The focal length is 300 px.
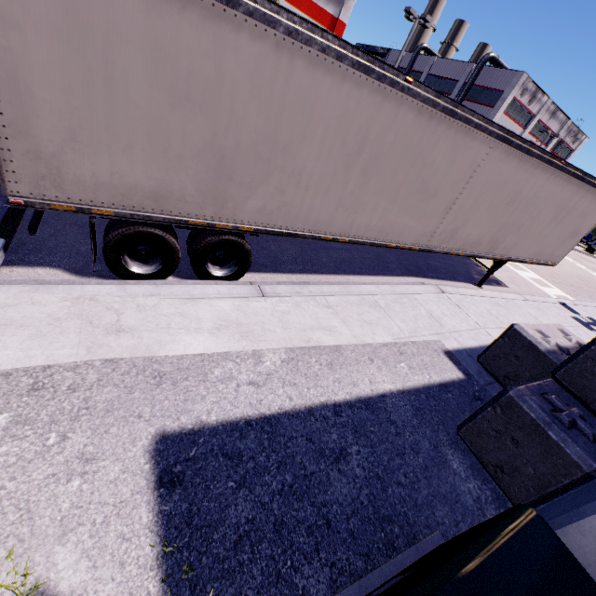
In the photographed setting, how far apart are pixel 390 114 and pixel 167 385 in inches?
197

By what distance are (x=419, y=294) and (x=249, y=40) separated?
5894 mm

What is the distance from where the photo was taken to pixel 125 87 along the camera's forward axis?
3.30 meters

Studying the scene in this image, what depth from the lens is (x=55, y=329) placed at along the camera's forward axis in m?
3.07

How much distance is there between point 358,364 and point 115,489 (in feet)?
10.3

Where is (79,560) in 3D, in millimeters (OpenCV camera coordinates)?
(-1353, 1625, 1847)

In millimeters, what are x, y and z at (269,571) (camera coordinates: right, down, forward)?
(-205, 1971, 2148)

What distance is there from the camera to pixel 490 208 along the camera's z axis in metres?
7.32

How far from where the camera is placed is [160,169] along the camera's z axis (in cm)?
396

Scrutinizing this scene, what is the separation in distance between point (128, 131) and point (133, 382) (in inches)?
115

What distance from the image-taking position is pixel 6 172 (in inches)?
133

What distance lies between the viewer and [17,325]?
2.94 m

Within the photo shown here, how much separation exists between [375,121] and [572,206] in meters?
8.00

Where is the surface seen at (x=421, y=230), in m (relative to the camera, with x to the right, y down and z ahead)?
(2.84, -1.55, 6.86)

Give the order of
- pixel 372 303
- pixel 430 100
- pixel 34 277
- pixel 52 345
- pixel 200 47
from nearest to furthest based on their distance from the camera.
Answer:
pixel 52 345
pixel 200 47
pixel 34 277
pixel 430 100
pixel 372 303

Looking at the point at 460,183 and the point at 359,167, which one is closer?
the point at 359,167

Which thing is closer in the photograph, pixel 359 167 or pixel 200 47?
pixel 200 47

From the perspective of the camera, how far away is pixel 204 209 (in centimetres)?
455

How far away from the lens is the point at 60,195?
372cm

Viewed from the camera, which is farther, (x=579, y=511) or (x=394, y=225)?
(x=394, y=225)

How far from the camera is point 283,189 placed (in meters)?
4.85

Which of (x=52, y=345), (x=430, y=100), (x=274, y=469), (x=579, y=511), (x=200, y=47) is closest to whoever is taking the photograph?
(x=579, y=511)

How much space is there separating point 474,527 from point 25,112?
18.6 feet
